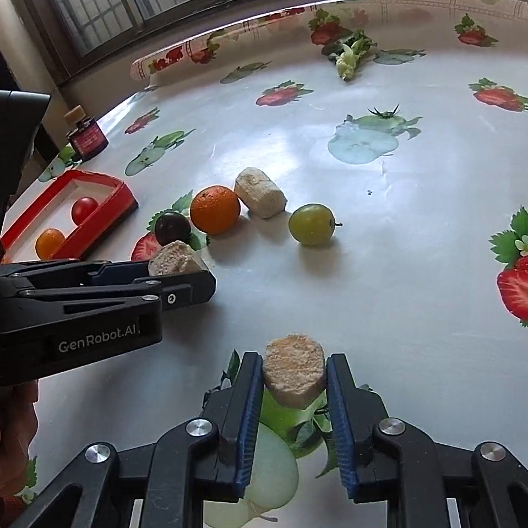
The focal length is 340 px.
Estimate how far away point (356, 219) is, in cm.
21.6
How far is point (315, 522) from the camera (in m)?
0.12
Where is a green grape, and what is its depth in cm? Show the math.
Pixel: (311, 226)
Opposite edges: (297, 209), (329, 241)
Size in pixels = sqrt((329 - 297)^2 + (241 - 209)^2) = 45 px
Real size: about 2.7 cm
Depth = focal length * real size / size in pixels = 340 * 2.7 / 45 = 20.4 cm
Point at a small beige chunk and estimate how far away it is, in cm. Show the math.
Pixel: (293, 359)
Opposite edges: (294, 334), (294, 408)
Size in pixels = 408 - 334 = 74 px
Real size: about 2.7 cm
Depth = focal length * real size / size in pixels = 340 * 2.7 / 74 = 12.4 cm
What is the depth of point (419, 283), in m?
0.17
